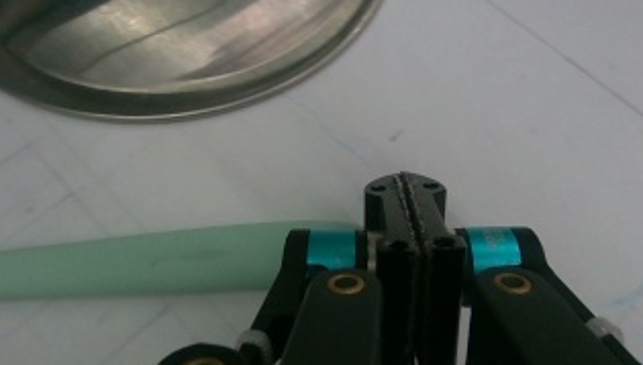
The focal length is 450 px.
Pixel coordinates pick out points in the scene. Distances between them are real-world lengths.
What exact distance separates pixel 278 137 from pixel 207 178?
22mm

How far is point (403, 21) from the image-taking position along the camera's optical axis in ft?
0.46

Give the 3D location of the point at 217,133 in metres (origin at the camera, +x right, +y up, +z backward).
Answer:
(-0.028, 0.013, -0.124)

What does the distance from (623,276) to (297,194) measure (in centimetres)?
8.7

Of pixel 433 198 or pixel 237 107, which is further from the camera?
pixel 237 107

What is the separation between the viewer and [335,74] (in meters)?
0.13

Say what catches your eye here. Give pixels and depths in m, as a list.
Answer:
- green brush handle (115, 262): 0.109 m

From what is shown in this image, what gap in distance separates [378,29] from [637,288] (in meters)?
0.10

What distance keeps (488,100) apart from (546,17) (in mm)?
41

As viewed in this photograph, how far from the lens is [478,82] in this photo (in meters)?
0.13

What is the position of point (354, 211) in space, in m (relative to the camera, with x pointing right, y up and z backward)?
(0.009, -0.007, -0.115)

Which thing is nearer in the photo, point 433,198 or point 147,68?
point 433,198

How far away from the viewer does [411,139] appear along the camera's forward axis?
12.3cm

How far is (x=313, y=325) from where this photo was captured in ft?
0.18

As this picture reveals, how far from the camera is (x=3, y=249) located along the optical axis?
0.11 meters

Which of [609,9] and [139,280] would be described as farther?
[609,9]

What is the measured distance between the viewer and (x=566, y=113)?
127 millimetres

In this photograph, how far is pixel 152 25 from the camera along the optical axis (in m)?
0.13
